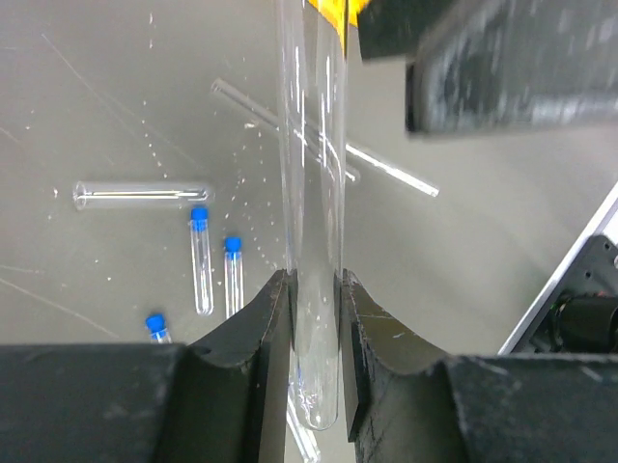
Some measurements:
> Looking at this photo, is the point at (561, 197) or the point at (572, 327) farther from where the picture was taken?
The point at (561, 197)
> How far into the scene is the point at (100, 177), counting from the camera?
Roughly 29 centimeters
> Straight-line distance, the point at (561, 197) to the point at (216, 34)?
Roughly 38 centimeters
> closer one? the point at (44, 309) / the point at (536, 207)
The point at (44, 309)
